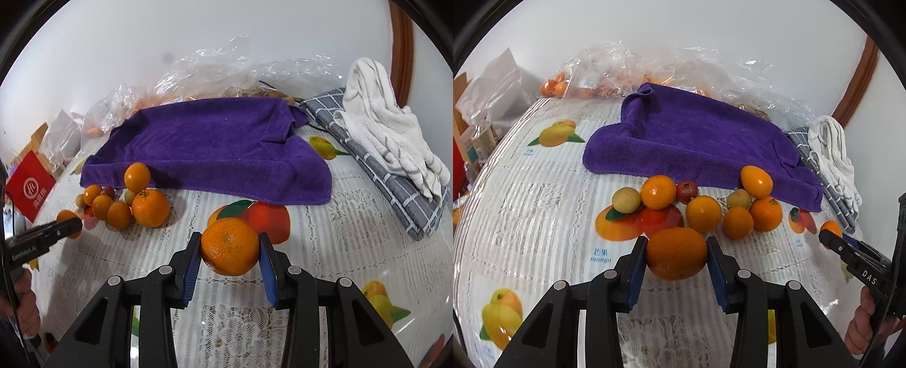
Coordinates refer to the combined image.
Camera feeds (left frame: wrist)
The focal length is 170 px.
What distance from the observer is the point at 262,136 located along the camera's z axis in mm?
254

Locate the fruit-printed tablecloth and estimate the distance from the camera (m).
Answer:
[326,255], 0.137 m

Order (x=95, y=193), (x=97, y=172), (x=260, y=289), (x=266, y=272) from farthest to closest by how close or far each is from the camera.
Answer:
(x=97, y=172) → (x=95, y=193) → (x=260, y=289) → (x=266, y=272)

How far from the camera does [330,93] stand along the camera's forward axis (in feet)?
0.91

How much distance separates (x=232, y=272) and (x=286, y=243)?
77mm

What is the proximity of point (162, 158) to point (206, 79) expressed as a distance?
230 millimetres

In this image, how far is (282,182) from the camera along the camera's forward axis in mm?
170

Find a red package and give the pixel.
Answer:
(28, 187)

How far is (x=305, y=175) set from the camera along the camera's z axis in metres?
0.17

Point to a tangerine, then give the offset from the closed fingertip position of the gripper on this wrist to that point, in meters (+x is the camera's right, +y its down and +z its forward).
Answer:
(230,246), offset (-0.001, -0.007, -0.035)

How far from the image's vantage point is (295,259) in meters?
0.14

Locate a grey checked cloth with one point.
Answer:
(396,181)

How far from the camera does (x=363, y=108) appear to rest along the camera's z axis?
223 millimetres

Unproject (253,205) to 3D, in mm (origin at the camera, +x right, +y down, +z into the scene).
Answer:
(25, 13, 184)

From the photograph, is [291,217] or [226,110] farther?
[226,110]

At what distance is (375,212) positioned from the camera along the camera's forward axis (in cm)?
15.3

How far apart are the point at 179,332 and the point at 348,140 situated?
310mm

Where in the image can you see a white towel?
(382, 124)

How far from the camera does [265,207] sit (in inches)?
7.09

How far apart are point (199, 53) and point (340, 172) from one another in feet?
1.28

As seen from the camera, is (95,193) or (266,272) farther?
(95,193)

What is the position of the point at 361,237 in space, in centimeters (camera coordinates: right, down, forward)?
(13.6, 4.7, 14.0)
